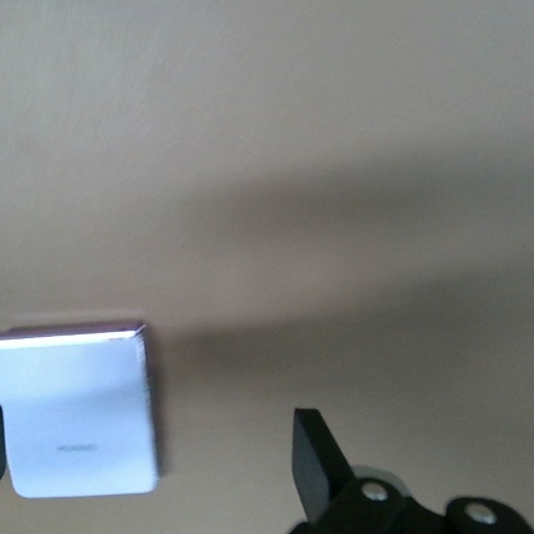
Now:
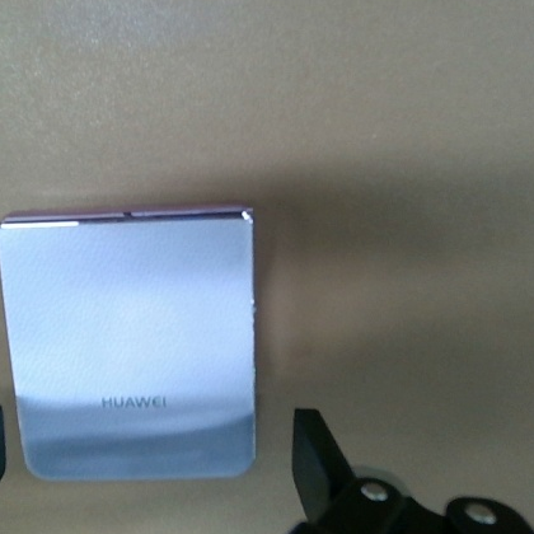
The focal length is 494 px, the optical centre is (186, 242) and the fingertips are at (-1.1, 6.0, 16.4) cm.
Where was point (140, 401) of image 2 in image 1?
[81, 447]
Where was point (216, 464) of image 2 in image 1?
[133, 486]
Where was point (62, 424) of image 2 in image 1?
[34, 462]
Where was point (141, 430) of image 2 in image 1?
[83, 465]
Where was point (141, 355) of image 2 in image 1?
[79, 420]
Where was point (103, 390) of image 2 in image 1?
[58, 441]
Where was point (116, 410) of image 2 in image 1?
[67, 453]
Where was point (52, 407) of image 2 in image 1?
[27, 452]
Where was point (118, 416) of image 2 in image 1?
[68, 457]
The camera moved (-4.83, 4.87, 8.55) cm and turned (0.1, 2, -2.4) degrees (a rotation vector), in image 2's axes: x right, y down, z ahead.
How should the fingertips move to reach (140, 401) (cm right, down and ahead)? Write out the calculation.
Match in image 1: (81, 447)
Lens distortion: small
With the camera's turn undone = (81, 447) rotated by (-0.1, -2, 2.4) degrees = (54, 445)
Disparity in x = 54 - 140 = -86 px
Pixels from centre = 54 - 186 = -132 px
Depth = (focal length * move right - pixels from centre * move ahead) / disparity = (494 * (-4.83) - (-132) * 8.55) / (-86) = (-2386.02 - (-1128.6)) / (-86) = -1257.42 / (-86) = 14.6 cm
Right of the camera = (x - centre x) * depth / focal length = (140 - 186) * 14.6 / 494 = -1.4 cm
Down from the camera = (y - centre y) * depth / focal length = (401 - 242) * 14.6 / 494 = 4.7 cm
From the fingertips = (right, down, depth) - fingertips = (-1.4, 4.7, 14.6) - (-1.1, 6.0, 16.4) = (-0.3, -1.3, -1.8) cm
Between the fingers? maybe
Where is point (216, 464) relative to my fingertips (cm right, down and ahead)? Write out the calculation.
Match in image 1: (133, 486)
Lens distortion: small
With the camera's turn undone = (133, 486) rotated by (-0.1, -2, 2.4) degrees = (105, 485)
Disparity in x = 105 - 216 = -111 px
Pixels from centre = 105 - 186 = -81 px
Depth = (focal length * move right - pixels from centre * move ahead) / disparity = (494 * (-4.83) - (-81) * 8.55) / (-111) = (-2386.02 - (-692.55)) / (-111) = -1693.47 / (-111) = 15.3 cm
Right of the camera = (x - centre x) * depth / focal length = (216 - 186) * 15.3 / 494 = 0.9 cm
Down from the camera = (y - centre y) * depth / focal length = (464 - 242) * 15.3 / 494 = 6.9 cm
From the fingertips = (right, down, depth) - fingertips = (0.9, 6.9, 15.3) - (-1.1, 6.0, 16.4) = (2.0, 0.9, -1.1) cm
Between the fingers? maybe
